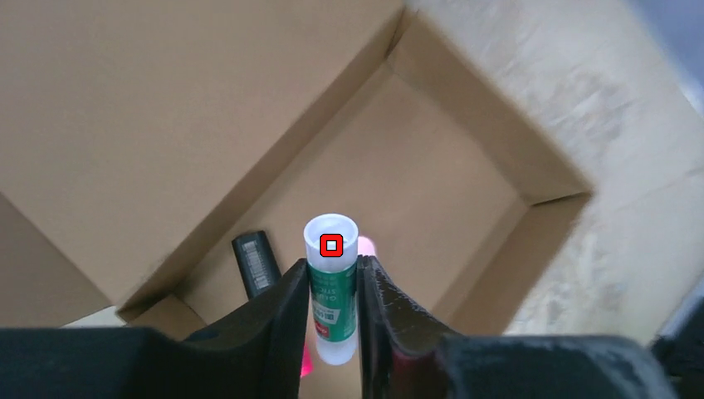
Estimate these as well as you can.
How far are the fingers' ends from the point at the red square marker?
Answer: About 23 mm from the point at the red square marker.
